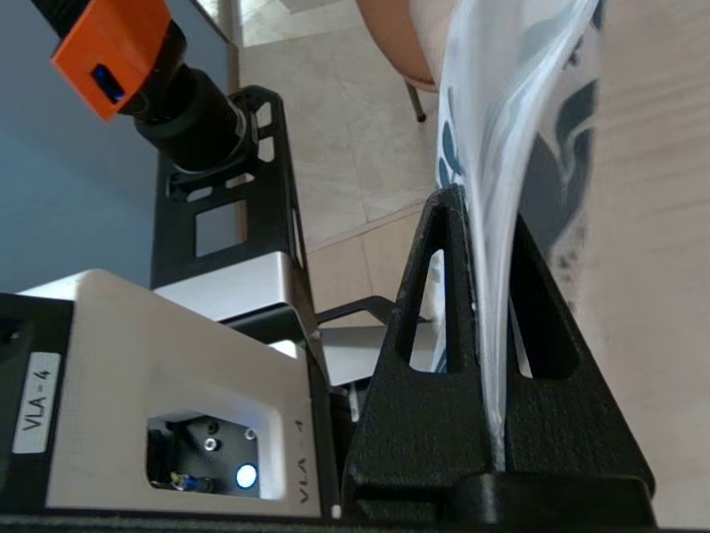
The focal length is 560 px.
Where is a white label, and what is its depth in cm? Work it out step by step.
Location: (33, 421)
Edge pixels: (28, 452), (46, 352)
Span in pixels = sqrt((46 - 28)^2 + (452 - 352)^2) = 102 px
Real span ≈ 4.0 cm
Distance = focal length * real span / span in pixels = 560 * 4.0 / 102 = 22.0 cm
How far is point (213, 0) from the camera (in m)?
1.79
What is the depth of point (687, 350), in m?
0.22
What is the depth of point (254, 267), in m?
0.52
